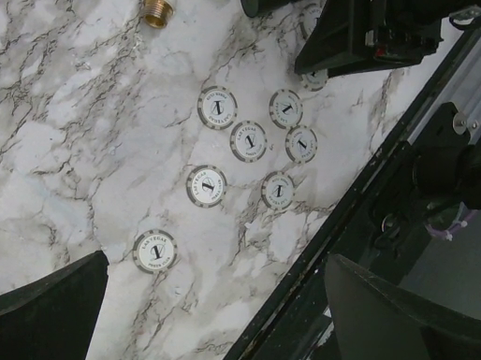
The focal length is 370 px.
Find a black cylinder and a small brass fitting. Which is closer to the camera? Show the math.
Black cylinder: at (258, 3), depth ≈ 32.3 cm
Small brass fitting: at (158, 11), depth ≈ 29.0 cm
Depths: 29.0 < 32.3
Closer to the camera: small brass fitting
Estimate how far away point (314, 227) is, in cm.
40.9
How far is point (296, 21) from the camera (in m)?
0.37
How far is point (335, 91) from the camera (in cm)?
40.3
